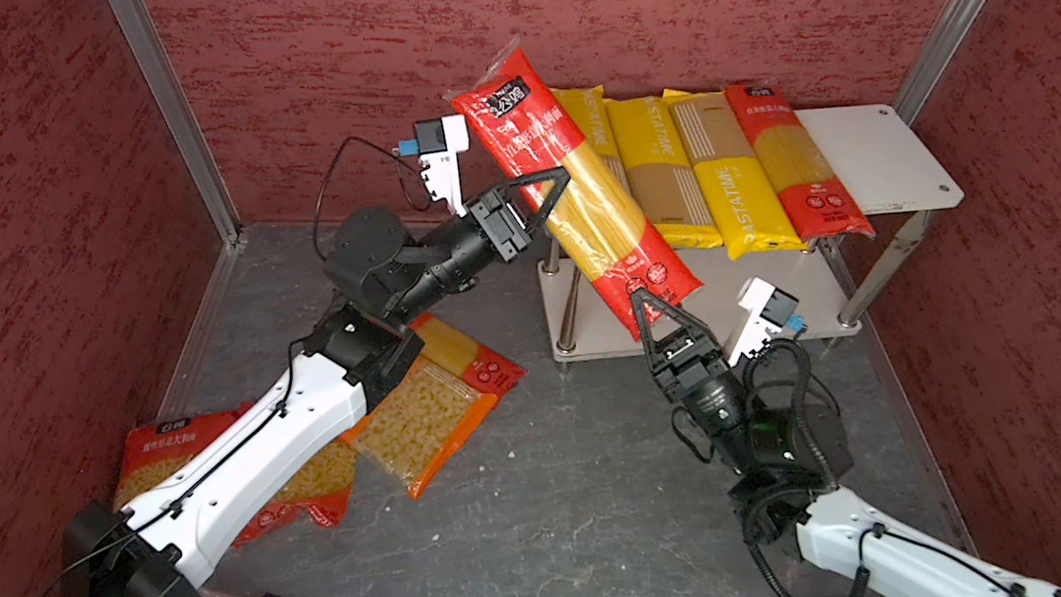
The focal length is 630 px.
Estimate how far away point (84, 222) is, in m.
0.84
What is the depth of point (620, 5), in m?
0.92
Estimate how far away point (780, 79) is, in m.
1.00
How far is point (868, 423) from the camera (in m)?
0.98
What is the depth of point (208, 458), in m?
0.46
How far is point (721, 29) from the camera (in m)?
0.95
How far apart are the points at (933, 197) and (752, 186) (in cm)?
24.1
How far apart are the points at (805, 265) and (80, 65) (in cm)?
116.6
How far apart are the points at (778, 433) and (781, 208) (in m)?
0.33
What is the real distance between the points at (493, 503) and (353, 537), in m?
0.20
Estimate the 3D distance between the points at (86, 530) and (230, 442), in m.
0.10
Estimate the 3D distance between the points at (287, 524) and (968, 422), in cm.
97.8
